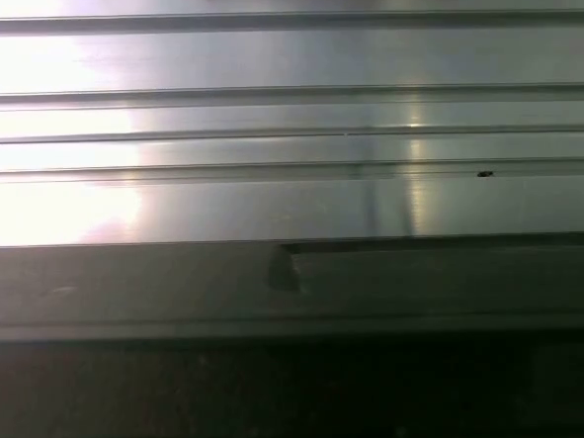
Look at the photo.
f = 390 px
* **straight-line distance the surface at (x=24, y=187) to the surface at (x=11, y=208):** 0.5 inches
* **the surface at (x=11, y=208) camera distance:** 8.4 inches
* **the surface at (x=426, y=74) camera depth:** 8.2 inches
